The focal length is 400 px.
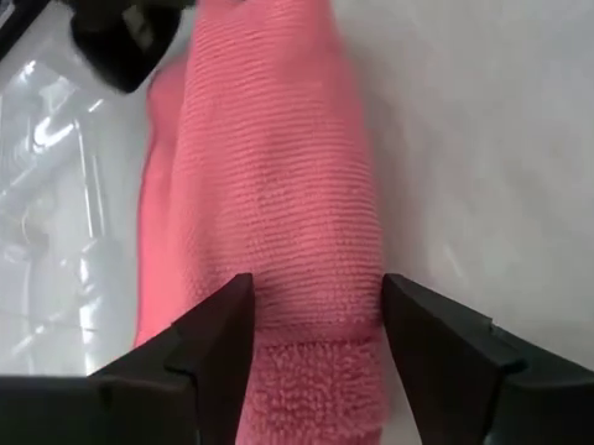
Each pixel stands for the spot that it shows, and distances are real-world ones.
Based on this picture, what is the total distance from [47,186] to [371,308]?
0.287 metres

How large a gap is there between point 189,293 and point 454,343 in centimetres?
7.9

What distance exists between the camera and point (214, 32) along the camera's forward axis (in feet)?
0.461

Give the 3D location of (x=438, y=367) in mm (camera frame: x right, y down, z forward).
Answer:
(29, 30, 82)

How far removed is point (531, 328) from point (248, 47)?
0.410ft

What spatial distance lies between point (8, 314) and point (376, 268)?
0.291m

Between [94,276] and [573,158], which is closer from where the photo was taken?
[573,158]

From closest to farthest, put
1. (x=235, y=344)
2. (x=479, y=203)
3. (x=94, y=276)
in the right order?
(x=235, y=344) → (x=479, y=203) → (x=94, y=276)

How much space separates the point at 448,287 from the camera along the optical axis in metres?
0.132

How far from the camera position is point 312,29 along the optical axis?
13.5 centimetres

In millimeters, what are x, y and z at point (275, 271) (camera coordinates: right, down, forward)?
(-6, 14, 117)

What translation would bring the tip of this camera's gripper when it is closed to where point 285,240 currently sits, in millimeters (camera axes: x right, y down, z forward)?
(-11, -15, 8)

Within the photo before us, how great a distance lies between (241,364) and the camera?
8.5 cm

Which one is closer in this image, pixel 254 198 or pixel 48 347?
pixel 254 198

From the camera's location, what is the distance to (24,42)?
382mm

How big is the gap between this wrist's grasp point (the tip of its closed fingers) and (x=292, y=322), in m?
0.012

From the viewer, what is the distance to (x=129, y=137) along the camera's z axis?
255mm

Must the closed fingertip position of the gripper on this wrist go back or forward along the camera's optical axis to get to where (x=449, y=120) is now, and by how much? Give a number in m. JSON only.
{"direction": "forward", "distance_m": 0.040}

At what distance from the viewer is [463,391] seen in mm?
73

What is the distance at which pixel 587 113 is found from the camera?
0.411 ft

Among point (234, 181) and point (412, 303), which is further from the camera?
point (234, 181)

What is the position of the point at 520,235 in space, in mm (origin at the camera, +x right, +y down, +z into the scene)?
(69, 4, 125)

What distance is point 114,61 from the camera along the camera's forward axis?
0.208m

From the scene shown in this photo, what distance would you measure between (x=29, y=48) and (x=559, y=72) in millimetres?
434

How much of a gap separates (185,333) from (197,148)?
79 millimetres

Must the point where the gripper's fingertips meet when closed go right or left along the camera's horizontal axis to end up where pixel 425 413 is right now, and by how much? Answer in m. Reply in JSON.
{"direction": "right", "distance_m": 0.021}

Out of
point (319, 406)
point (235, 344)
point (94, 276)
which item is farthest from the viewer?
point (94, 276)
